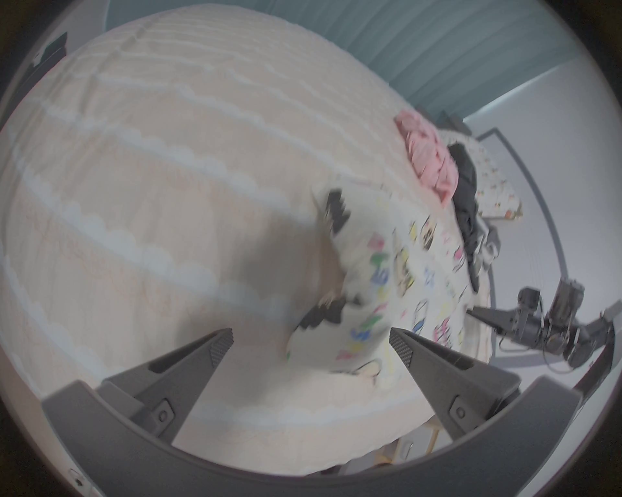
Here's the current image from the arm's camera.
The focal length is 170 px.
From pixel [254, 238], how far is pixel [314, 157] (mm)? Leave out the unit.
110
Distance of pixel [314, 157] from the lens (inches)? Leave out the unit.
6.4
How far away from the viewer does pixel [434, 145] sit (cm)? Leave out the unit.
28.2
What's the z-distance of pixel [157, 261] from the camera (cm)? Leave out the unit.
7.4
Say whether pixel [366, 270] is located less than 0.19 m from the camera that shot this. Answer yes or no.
Yes
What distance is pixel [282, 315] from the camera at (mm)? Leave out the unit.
109
